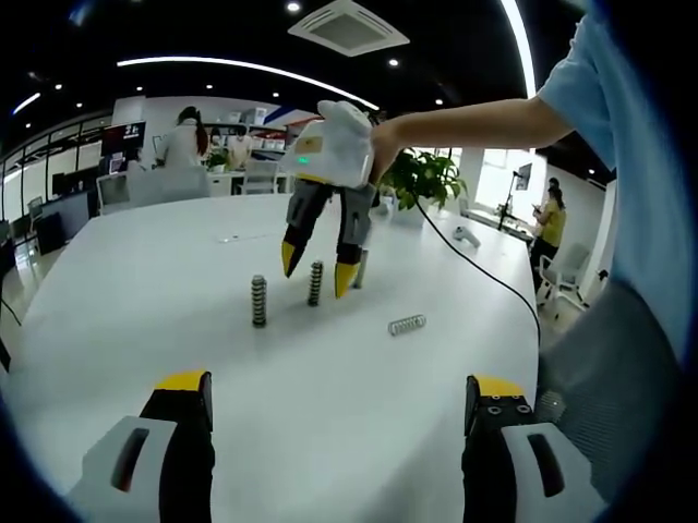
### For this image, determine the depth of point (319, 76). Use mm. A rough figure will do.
3542

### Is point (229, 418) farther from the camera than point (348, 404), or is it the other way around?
point (348, 404)

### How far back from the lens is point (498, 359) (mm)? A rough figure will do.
228

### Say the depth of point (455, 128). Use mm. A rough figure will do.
208

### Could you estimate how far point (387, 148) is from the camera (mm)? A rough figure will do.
228

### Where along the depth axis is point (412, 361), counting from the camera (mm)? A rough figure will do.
221

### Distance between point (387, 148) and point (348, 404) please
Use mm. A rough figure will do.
257

